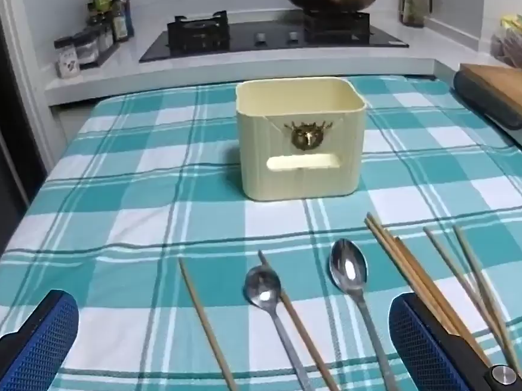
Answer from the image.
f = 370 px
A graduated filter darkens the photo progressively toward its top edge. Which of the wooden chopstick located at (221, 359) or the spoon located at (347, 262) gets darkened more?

the spoon

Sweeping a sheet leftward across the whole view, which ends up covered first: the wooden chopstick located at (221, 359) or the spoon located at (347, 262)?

the spoon

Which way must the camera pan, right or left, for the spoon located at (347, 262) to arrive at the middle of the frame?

right

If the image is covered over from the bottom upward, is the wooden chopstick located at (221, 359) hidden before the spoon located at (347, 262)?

yes

